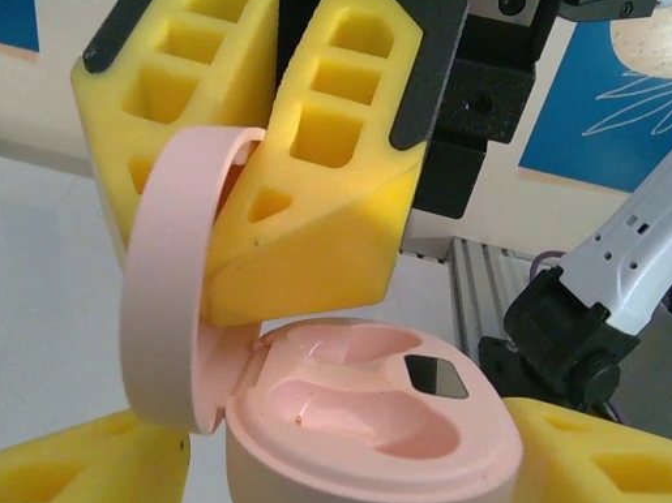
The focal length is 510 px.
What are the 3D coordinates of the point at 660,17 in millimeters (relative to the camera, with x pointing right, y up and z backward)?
(361, 260, -558)

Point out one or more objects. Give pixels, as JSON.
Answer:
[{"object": "pink charging case", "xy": [372, 445]}]

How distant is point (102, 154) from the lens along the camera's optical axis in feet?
0.241

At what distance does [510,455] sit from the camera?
6.6cm

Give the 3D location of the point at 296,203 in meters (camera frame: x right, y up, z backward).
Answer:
(-0.005, 0.006, -0.069)

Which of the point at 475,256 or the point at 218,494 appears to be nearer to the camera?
the point at 218,494

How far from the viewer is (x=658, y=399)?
1.770 feet

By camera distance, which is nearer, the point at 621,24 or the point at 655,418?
the point at 655,418

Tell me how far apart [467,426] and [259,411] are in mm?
27

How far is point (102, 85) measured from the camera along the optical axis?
79mm

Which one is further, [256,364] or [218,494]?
[218,494]

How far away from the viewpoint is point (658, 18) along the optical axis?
1.834 feet

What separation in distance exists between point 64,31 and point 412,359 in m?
0.737

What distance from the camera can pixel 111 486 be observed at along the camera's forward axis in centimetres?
6.4

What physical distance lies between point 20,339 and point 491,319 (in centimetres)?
47.4

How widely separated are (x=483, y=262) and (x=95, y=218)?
1.622 ft

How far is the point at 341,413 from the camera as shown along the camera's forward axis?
7.2cm

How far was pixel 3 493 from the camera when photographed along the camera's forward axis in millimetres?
64
